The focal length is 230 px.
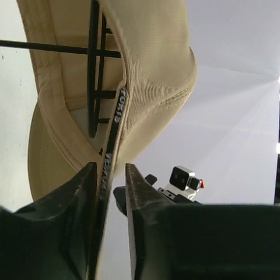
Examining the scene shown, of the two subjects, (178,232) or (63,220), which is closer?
(178,232)

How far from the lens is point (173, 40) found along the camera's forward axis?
148 mm

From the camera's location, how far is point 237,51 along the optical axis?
84.1 centimetres

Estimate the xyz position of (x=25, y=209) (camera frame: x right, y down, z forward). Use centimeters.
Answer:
(-3.6, 2.2, 6.9)

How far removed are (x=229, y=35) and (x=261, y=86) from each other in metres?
0.351

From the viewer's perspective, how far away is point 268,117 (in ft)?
3.274

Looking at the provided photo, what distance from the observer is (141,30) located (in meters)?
0.122

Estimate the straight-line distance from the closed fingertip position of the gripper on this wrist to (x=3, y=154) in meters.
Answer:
0.389

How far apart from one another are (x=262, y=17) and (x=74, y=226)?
768 mm

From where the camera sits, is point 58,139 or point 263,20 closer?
point 58,139

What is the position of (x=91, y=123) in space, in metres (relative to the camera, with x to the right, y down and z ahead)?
(-0.033, -0.011, 0.154)

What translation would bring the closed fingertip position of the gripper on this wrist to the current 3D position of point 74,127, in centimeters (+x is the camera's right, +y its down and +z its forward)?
(-3.0, -2.7, 1.6)

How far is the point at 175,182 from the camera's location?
1.593ft

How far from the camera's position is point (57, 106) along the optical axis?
16.5 cm

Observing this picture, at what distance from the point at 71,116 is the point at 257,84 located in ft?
3.310

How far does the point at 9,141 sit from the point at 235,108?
2.787ft

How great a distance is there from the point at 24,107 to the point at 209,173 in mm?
720

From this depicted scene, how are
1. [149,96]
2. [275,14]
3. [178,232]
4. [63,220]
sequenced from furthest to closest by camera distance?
[275,14] → [149,96] → [63,220] → [178,232]

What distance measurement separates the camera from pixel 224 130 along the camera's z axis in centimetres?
96.0

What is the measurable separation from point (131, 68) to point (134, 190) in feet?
0.202

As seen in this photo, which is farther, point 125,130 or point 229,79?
point 229,79

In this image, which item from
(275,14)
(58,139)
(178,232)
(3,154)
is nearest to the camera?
(178,232)

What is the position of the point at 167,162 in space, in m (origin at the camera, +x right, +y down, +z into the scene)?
(0.105, 0.086, 0.915)

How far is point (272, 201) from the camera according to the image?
39.14 inches

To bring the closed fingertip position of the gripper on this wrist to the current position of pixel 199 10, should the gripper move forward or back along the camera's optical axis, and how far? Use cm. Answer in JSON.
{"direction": "forward", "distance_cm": 49.0}

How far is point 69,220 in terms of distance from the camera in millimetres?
74

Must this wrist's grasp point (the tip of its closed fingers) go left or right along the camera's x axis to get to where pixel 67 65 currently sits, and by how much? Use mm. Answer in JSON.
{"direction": "left", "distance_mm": 36}
